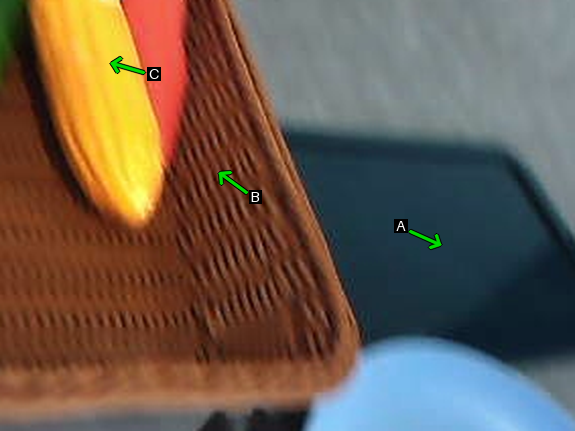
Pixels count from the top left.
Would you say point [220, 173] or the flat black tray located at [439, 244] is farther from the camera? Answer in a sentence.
Depth comparison of point [220, 173] and the flat black tray located at [439, 244]: the farther is the flat black tray located at [439, 244].
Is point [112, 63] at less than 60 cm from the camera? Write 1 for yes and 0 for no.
1
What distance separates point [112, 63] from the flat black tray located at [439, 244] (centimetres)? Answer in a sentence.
Between point [112, 63] and the flat black tray located at [439, 244], the distance is 23.4 cm.
